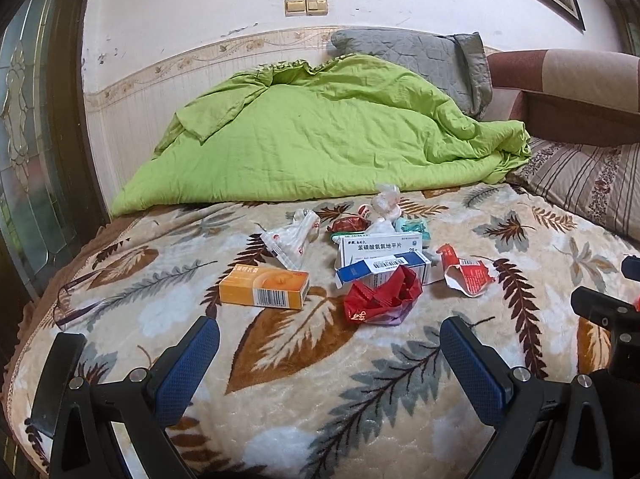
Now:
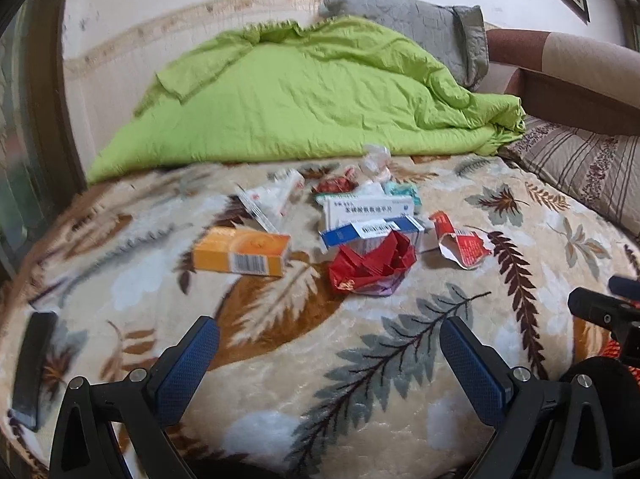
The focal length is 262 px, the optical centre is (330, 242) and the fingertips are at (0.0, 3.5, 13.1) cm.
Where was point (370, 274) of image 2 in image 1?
[380, 305]
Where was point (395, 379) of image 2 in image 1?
[402, 398]
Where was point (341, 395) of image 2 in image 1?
[353, 412]
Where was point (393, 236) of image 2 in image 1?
[401, 270]
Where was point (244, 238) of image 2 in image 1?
[266, 274]
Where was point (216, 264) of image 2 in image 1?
[241, 298]
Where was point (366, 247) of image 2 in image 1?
[377, 281]
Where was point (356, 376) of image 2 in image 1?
[367, 396]
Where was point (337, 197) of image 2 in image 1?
[351, 236]
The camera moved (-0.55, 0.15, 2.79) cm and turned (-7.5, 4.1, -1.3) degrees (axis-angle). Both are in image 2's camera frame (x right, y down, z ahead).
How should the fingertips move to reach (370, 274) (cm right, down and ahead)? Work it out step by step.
Match in image 1: (380, 305)
Lens distortion: too large to triangulate
Depth ≈ 23.3 cm
Right of the camera = (x - centre x) * depth / focal length = (370 - 330) * 23.3 / 262 = 3.6 cm
Down from the camera = (y - centre y) * depth / focal length = (274 - 242) * 23.3 / 262 = 2.8 cm
From the fingertips = (right, down, depth) - fingertips = (3.6, 2.8, 23.3) - (0.0, 3.5, 13.1) = (3.6, -0.7, 10.2) cm
Is that point where the fingertips would close? no
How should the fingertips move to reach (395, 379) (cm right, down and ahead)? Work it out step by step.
Match in image 1: (402, 398)
Lens distortion: too large to triangulate
Depth ≈ 17.5 cm
Right of the camera ≈ 4.9 cm
Down from the camera ≈ 10.4 cm
From the fingertips = (right, down, depth) - fingertips = (4.9, 10.4, 17.5) - (0.0, 3.5, 13.1) = (4.9, 6.9, 4.4) cm
Is that point where the fingertips would close? no
